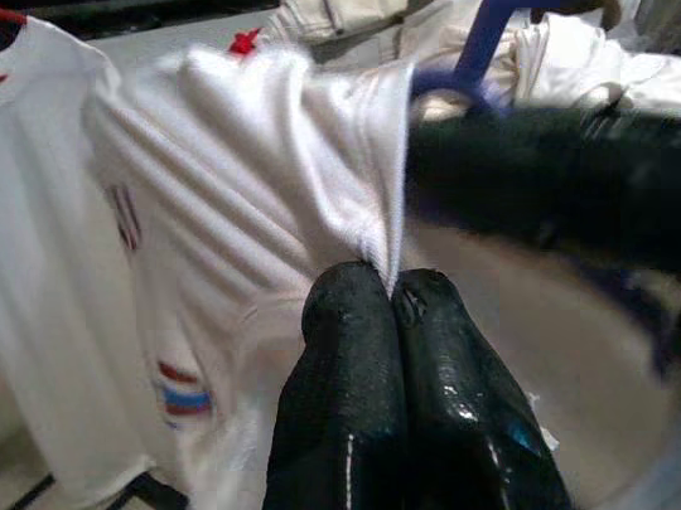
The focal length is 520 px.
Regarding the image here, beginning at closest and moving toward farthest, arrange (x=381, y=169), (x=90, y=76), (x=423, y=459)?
(x=423, y=459) → (x=381, y=169) → (x=90, y=76)

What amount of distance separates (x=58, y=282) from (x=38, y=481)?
477 mm

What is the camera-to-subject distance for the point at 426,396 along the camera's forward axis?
0.205ft

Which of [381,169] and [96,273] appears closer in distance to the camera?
[381,169]

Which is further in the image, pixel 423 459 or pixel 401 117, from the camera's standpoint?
pixel 401 117

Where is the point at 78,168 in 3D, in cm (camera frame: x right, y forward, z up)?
(-32.5, 62.1, 10.7)

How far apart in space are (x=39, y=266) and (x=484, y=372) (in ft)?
2.349

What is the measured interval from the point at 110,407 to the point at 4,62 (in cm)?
54.1

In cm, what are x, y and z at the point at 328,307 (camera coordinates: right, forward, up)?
(-0.2, 7.6, -0.8)

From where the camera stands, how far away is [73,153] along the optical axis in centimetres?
61.1

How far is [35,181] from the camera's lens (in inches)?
23.87

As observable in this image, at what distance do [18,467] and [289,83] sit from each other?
3.573 feet

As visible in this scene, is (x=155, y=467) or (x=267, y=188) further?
(x=155, y=467)

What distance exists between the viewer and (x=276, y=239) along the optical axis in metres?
0.118

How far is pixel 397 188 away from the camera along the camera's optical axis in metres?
0.102

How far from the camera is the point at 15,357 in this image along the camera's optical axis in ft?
2.270

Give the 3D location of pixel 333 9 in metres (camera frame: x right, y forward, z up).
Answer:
(-0.010, 0.639, 0.313)

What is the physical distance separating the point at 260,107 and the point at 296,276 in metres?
0.043

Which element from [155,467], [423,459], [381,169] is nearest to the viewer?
[423,459]

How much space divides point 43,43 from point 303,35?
0.297 m

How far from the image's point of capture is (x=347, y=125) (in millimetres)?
108

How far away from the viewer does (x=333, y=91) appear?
4.62 inches

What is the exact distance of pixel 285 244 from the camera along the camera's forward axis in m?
0.117
